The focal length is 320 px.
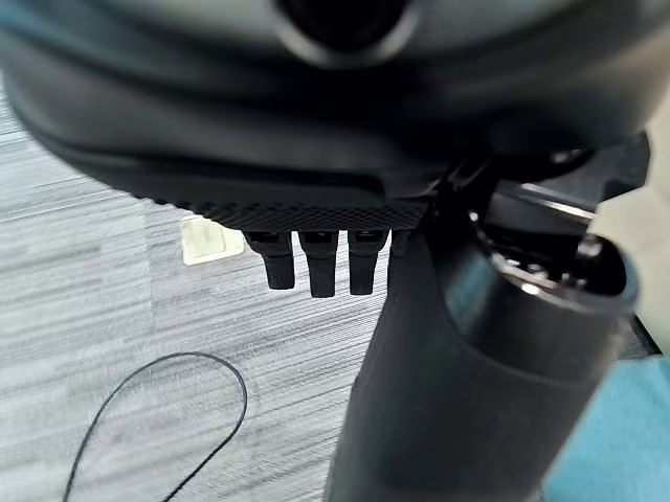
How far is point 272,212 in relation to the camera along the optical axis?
8.4cm

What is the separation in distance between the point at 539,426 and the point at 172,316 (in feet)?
2.045

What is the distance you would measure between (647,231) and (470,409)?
70.8cm

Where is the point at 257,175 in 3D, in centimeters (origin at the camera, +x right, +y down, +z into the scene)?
(-1.8, -1.7, 6.2)

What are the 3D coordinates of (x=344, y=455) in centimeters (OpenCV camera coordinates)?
(-0.2, 6.3, 10.4)

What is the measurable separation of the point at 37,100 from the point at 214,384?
1.884ft

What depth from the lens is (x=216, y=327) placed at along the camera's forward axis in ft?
1.865

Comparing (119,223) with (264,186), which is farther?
(119,223)

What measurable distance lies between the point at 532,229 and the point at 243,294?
0.579m

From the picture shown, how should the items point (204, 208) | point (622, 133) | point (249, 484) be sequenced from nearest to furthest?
1. point (622, 133)
2. point (204, 208)
3. point (249, 484)

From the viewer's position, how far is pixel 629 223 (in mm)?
590

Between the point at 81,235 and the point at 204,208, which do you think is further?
the point at 81,235

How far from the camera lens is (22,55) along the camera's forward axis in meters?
0.043

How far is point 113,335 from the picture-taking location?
55.7 centimetres

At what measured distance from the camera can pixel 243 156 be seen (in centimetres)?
5.7

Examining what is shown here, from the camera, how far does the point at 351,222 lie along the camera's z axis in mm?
89

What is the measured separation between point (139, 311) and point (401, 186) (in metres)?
0.645

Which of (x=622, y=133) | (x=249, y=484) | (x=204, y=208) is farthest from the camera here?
(x=249, y=484)

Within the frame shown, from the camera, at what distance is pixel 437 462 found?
74mm

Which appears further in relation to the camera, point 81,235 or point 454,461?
point 81,235

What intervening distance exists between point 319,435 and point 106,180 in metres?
0.550

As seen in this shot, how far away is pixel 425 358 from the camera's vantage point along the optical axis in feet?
0.225

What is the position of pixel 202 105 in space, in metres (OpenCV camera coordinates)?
(-0.022, -0.024, 0.048)
